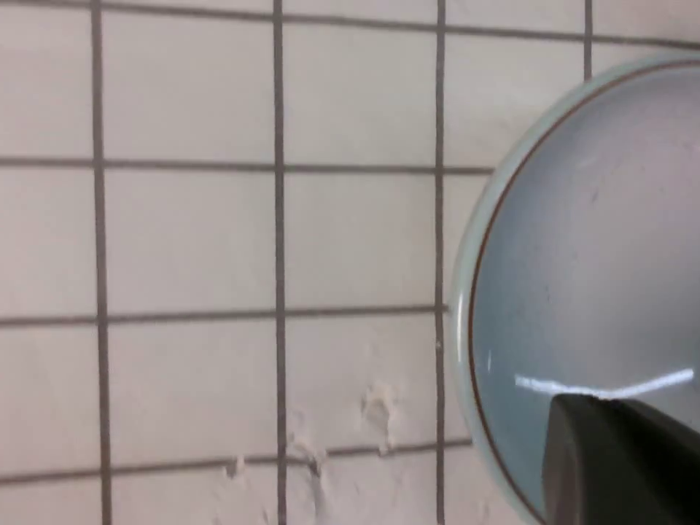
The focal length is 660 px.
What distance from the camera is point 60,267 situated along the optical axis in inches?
6.76

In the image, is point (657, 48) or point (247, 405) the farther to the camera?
point (657, 48)

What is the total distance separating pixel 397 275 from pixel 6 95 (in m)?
0.112

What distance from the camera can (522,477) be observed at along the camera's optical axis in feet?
0.633

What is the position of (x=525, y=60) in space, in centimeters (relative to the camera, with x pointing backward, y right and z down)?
(-19.5, 5.2, -5.9)

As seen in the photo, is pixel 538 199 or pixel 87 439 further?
pixel 538 199

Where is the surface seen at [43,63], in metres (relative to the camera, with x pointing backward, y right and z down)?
(-0.169, -0.078, -0.050)

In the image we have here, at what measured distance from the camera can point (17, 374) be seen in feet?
0.560

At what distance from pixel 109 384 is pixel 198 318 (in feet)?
0.094

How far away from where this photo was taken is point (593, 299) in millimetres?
202

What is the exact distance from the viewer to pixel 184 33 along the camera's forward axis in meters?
0.176

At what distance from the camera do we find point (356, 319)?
188 millimetres

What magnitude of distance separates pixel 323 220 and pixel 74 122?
6.9 centimetres

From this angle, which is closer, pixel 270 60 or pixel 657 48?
pixel 270 60

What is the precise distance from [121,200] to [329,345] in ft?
0.225

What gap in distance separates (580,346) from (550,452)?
0.309 ft

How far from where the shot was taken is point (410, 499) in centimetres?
19.3

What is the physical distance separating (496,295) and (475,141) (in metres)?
0.046

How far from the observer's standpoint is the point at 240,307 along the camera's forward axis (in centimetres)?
18.1

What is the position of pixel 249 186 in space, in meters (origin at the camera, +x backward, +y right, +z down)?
(-0.180, -0.028, -0.021)

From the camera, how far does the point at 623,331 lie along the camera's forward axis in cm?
20.4
